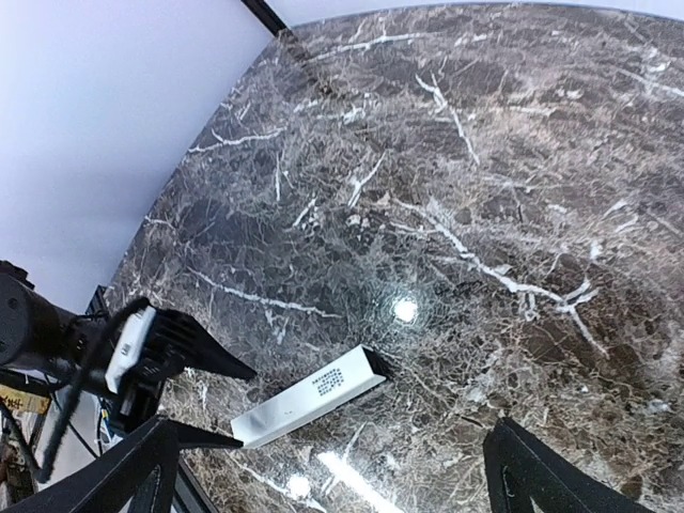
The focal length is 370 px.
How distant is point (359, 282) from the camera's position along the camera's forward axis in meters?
0.328

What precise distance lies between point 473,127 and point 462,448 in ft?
0.933

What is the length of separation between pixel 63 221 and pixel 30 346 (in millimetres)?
570

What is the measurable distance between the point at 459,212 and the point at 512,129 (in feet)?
0.330

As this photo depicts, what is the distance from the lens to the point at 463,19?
40.3 centimetres

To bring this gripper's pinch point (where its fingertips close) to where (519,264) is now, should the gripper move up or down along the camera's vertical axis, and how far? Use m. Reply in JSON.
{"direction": "up", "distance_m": 0.046}

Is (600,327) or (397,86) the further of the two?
(397,86)

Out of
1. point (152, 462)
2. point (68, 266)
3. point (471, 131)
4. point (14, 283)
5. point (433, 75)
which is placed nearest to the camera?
point (152, 462)

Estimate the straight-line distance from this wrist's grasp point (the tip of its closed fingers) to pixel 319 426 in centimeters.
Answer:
21.5

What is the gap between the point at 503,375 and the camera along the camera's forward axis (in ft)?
0.745

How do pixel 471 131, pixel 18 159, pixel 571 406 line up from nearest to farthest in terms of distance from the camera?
pixel 571 406 → pixel 471 131 → pixel 18 159

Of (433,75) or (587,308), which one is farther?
(433,75)

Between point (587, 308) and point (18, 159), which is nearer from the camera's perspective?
point (587, 308)

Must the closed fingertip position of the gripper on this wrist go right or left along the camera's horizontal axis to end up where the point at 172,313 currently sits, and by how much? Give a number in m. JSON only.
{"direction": "left", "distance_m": 0.091}

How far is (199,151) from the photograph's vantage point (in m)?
0.651

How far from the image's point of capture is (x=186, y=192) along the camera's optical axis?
60.4cm

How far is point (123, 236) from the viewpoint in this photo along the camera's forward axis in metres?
0.683

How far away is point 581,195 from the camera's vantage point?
0.793 ft

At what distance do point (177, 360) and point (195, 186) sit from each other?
0.476 meters

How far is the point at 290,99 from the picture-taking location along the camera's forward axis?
0.538 meters

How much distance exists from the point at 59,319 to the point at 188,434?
12.6 centimetres

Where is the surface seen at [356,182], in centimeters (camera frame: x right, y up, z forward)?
(2.6, 7.9, 38.2)

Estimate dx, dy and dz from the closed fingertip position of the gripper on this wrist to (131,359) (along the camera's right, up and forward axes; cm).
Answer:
(-11.1, -0.5, 8.3)

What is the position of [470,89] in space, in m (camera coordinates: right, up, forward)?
(0.149, 0.181, 0.347)

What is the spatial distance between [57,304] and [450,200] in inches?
30.10

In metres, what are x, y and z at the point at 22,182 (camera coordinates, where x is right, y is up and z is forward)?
(-0.581, 0.141, 0.509)

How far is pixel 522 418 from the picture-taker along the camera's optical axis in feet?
0.680
